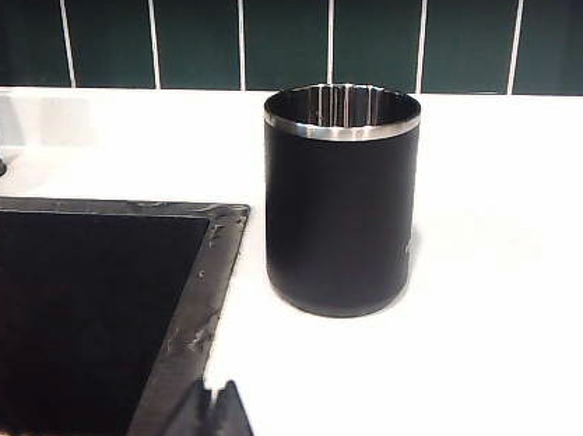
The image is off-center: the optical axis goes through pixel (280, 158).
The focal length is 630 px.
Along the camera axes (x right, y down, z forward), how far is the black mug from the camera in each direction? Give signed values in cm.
(3.0, -0.9, 30.7)
